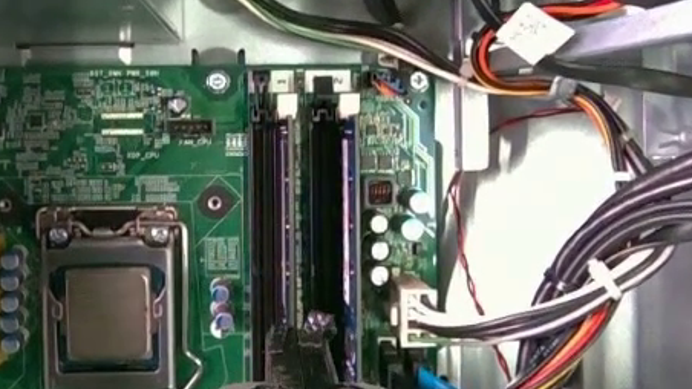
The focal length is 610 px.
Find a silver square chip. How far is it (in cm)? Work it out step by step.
Location: (106, 299)
Edge pixels: (108, 268), (108, 360)
Size in the image = 360 - 268 = 92 px
Physical size ≈ 3.2 cm
Distance from the camera = focal length * physical size / size in the image = 610 * 3.2 / 92 = 21.2 cm
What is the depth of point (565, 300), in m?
0.17
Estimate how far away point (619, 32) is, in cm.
13.0
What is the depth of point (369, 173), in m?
0.22
